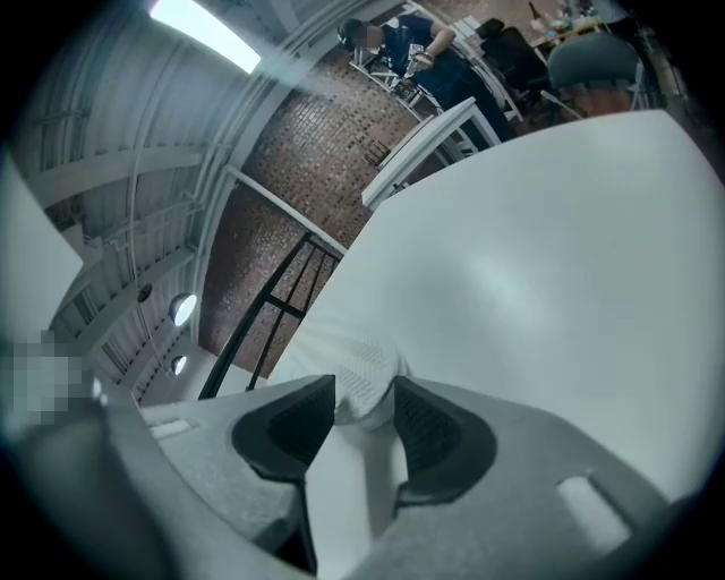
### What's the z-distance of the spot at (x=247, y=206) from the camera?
The distance between the camera and the spot at (x=247, y=206) comes out to 220cm.

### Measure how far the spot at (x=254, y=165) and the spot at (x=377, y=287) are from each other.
The Euclidean distance from the spot at (x=254, y=165) to the spot at (x=377, y=287) measures 291cm.

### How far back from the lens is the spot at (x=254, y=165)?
In this image, the depth of the spot at (x=254, y=165) is roughly 187cm.

